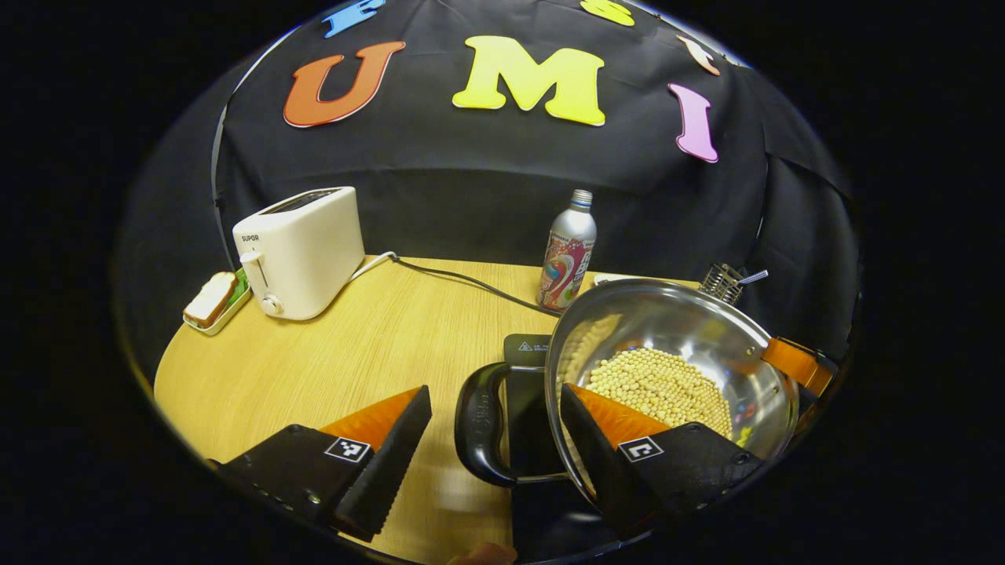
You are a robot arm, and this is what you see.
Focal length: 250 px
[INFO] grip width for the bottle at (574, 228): 2.3 in.
